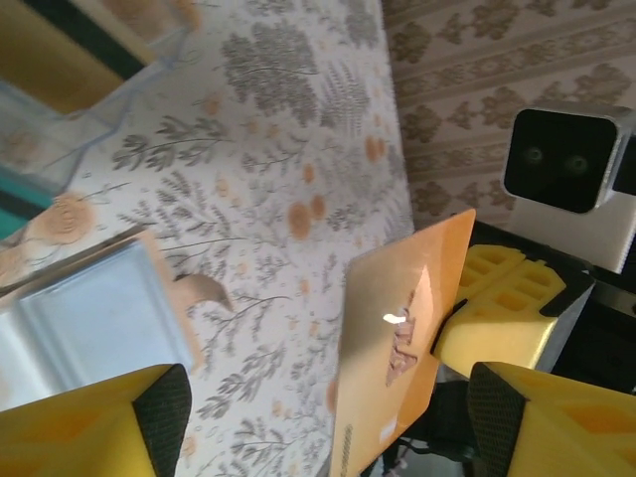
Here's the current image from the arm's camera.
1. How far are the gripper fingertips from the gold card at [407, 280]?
0.032 m
